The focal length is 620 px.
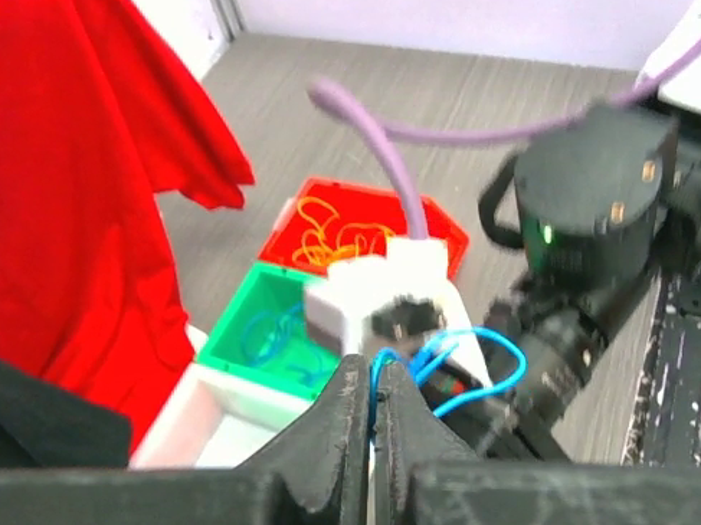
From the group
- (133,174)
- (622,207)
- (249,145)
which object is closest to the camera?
(622,207)

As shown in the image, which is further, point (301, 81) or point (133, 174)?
point (301, 81)

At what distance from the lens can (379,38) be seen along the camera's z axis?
0.965 m

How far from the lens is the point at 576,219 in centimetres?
23.6

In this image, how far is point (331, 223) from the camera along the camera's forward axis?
68.7cm

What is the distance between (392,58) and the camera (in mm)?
924

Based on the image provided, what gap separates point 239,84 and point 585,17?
49.8cm

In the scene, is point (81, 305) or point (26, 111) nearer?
point (26, 111)

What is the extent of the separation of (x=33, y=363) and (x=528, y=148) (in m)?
0.551

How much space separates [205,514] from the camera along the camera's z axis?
1.30 inches

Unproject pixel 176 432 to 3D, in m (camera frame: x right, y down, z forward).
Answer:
(-0.152, 0.150, 0.546)

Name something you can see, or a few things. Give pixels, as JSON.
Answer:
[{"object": "blue cable", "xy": [475, 371]}]

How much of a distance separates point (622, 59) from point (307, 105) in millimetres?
432

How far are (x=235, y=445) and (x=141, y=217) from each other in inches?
9.09

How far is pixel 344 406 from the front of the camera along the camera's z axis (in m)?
0.106

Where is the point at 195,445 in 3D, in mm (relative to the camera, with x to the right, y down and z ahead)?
(-143, 170, 576)

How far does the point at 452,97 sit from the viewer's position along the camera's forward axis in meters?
0.846

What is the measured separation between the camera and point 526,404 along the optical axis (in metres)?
0.271
